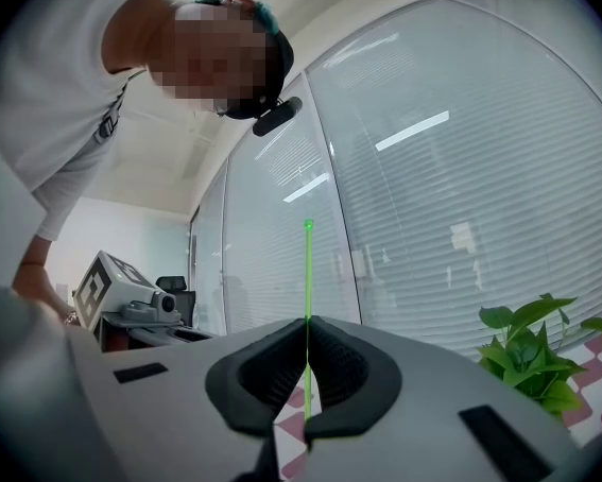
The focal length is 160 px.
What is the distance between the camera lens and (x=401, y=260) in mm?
364

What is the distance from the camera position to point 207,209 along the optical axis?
1.725 metres

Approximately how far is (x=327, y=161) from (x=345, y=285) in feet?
1.458

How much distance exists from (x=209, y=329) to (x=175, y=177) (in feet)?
9.825

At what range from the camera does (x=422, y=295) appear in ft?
1.043

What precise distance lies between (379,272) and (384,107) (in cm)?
55.7

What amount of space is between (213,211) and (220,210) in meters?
0.213

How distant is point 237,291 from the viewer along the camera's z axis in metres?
0.957

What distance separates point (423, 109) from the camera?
1.052 feet

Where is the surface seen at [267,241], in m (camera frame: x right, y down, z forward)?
(-0.165, 0.003, 0.770)

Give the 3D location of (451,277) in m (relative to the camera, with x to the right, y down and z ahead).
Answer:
(0.341, 0.086, 0.273)

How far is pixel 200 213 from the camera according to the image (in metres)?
2.020

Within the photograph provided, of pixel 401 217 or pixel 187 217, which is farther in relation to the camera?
pixel 187 217

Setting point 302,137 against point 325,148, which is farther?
point 302,137

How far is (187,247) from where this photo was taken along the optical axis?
2549 millimetres

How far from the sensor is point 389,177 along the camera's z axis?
40.3cm

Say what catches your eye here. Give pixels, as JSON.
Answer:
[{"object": "star stick", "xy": [308, 287]}]
